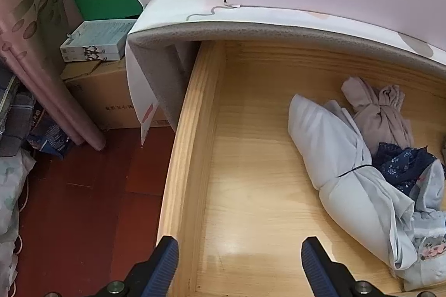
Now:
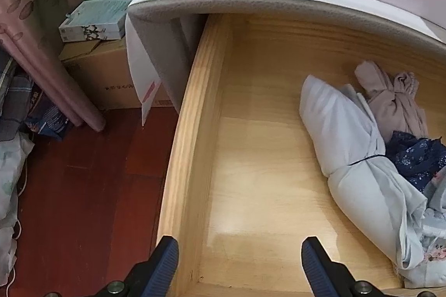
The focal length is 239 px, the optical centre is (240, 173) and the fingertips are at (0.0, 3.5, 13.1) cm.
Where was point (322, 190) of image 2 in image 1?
[314, 202]
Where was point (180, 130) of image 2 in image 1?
[176, 147]
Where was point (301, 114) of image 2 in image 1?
[289, 132]
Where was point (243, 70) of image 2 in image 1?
[236, 91]
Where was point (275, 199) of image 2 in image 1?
[268, 212]
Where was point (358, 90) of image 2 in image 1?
[344, 106]
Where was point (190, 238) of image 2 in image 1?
[187, 247]
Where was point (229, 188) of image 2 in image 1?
[224, 203]
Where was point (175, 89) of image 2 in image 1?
[172, 110]
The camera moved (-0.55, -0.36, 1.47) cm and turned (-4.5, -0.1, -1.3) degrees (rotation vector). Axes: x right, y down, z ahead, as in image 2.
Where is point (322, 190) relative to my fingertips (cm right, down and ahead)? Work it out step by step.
Same point in image 1: (314, 202)
Lens distortion: too large to triangulate
Depth by eye: about 21.8 cm
Right of the camera: about 7.8 cm
Down from the camera: about 1.6 cm
From the fingertips = (right, down, depth) - fingertips = (7.8, 1.6, 21.8) - (0.0, 3.5, 13.1) = (7.8, -1.9, 8.7) cm
Is that point where the fingertips would close? no
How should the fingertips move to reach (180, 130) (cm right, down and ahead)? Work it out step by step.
Same point in image 1: (176, 147)
Lens distortion: small
With the camera's turn undone = (176, 147) rotated by (4.5, 0.1, 1.3) degrees = (177, 126)
Disparity in y = 126 - 130 = -4 px, too small to triangulate
Depth by eye: about 16.0 cm
Right of the camera: about -4.2 cm
Down from the camera: about -3.0 cm
From the fingertips = (right, down, depth) - fingertips = (-4.2, -3.0, 16.0) - (0.0, 3.5, 13.1) = (-4.2, -6.5, 2.9) cm
Is that point where the fingertips would close? no
